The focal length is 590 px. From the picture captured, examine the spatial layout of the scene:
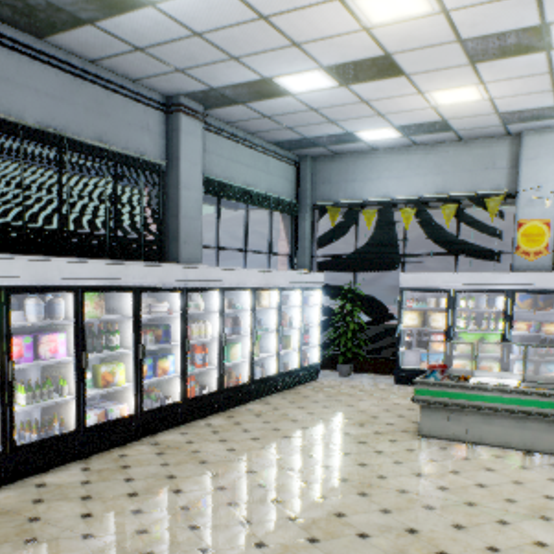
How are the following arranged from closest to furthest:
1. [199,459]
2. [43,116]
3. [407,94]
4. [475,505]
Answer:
[475,505] → [199,459] → [43,116] → [407,94]

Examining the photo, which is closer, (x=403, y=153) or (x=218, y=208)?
(x=218, y=208)

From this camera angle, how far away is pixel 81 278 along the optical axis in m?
6.47

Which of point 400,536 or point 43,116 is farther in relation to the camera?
point 43,116

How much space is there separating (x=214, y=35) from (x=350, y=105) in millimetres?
3550

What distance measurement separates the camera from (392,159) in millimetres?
13702

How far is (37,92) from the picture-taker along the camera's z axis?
7.44 m

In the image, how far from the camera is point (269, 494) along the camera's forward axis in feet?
18.2

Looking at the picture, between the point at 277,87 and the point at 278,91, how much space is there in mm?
179

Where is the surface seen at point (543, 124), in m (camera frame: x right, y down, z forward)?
(4.80, -2.67, 11.90)

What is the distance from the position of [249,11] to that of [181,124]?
10.2ft

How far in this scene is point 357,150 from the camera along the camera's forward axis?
45.4 ft

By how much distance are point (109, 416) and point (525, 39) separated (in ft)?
22.4

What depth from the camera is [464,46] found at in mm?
8131

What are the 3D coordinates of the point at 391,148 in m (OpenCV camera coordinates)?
(2.39, -2.68, 13.68)

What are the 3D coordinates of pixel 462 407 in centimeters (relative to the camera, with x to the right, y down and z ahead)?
(237, 173, 774)

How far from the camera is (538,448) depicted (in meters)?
7.43

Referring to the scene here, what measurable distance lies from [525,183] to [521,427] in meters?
6.23

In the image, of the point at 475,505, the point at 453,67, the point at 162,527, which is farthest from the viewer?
the point at 453,67

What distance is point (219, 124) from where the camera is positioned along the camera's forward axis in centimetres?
1130

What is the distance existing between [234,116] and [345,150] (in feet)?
11.7

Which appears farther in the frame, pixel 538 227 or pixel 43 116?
pixel 538 227

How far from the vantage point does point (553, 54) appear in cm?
846
